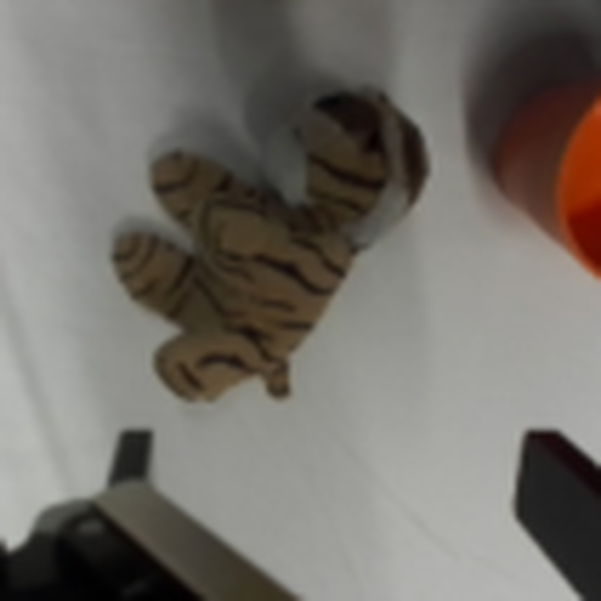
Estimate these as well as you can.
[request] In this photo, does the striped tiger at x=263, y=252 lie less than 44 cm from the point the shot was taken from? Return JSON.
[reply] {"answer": true}
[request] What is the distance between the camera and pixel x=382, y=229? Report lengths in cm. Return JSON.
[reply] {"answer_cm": 27.2}
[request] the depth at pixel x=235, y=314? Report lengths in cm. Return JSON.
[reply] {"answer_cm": 26.7}
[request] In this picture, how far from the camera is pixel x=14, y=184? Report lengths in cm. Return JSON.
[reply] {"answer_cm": 29.8}
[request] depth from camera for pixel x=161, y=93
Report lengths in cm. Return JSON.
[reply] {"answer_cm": 29.7}
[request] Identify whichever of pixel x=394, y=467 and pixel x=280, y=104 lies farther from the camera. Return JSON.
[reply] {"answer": "pixel x=394, y=467"}
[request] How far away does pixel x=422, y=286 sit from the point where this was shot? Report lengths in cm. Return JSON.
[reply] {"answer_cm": 33.6}
